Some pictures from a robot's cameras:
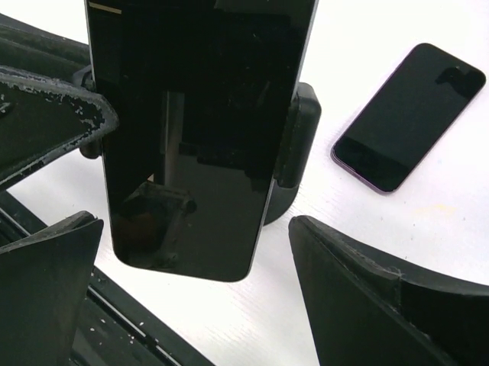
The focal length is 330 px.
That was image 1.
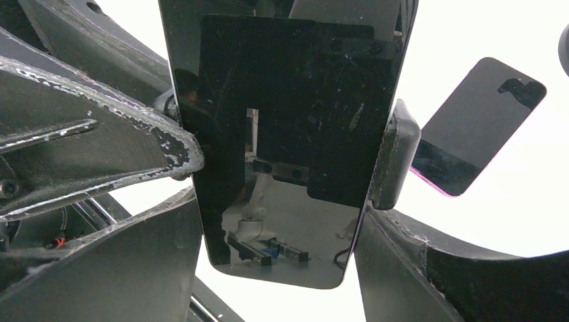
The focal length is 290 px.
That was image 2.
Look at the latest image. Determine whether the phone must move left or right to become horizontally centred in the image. Left
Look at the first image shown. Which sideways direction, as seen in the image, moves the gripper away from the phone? Left
